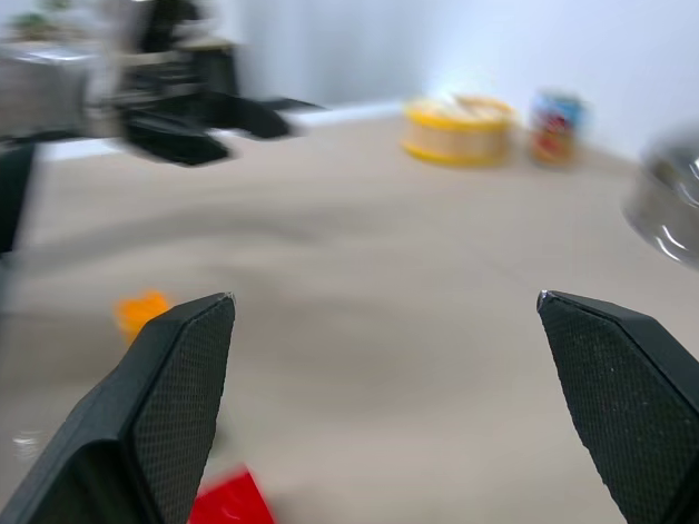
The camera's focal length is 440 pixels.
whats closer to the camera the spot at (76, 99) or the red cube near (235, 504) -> The red cube near (235, 504).
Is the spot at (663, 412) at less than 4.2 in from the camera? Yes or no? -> Yes.
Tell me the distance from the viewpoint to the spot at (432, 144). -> 63.6 cm.
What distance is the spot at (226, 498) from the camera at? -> 17.0 cm.
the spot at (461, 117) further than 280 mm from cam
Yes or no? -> Yes.
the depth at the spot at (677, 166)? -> 42.6 cm.
